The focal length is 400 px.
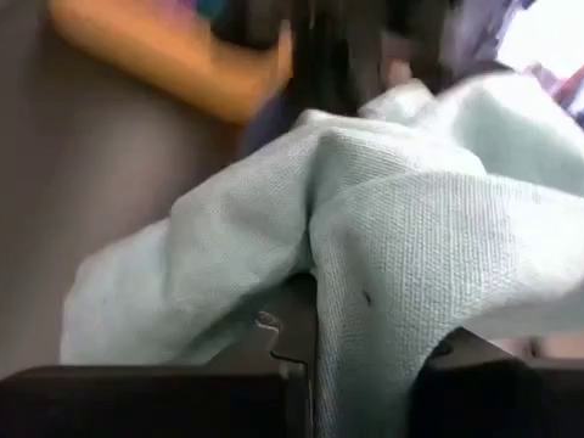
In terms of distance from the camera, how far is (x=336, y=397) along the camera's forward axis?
0.245 ft

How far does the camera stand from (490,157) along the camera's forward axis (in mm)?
110

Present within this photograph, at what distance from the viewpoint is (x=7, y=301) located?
0.886ft

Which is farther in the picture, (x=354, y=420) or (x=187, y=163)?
(x=187, y=163)

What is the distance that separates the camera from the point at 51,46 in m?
0.39

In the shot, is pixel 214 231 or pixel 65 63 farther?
pixel 65 63

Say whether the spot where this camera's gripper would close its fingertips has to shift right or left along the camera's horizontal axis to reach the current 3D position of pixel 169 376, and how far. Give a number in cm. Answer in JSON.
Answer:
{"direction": "left", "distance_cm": 2.6}

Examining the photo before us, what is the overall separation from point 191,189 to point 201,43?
0.505ft

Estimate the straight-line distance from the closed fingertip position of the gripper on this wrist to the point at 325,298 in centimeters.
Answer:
2.9

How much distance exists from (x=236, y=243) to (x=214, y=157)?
0.35 metres

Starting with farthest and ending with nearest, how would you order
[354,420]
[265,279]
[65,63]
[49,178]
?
[65,63]
[49,178]
[265,279]
[354,420]

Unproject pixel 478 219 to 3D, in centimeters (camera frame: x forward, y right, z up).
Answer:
(7.6, 3.7, 0.0)

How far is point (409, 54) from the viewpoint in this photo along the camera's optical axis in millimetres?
201

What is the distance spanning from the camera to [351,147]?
9.1 cm

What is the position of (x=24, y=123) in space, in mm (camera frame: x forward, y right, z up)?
(340, -225, 81)

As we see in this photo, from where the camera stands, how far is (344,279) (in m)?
0.08

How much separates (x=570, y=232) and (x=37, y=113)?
0.40 meters

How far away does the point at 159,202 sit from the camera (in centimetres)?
36.9

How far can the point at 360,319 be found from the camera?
76mm

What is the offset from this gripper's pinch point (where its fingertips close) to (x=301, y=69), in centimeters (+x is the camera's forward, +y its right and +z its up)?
(7.3, -1.1, 8.7)

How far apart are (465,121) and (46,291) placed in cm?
29.4

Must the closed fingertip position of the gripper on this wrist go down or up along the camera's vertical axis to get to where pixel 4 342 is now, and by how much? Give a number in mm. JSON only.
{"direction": "down", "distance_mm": 60}

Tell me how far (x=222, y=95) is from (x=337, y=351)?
40.3 centimetres

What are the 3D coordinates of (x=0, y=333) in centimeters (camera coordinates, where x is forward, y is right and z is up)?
(25.9, -18.7, -7.4)

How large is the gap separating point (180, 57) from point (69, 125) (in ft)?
0.40

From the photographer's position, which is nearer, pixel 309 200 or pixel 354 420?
pixel 354 420

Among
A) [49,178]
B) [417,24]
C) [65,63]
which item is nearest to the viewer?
[417,24]
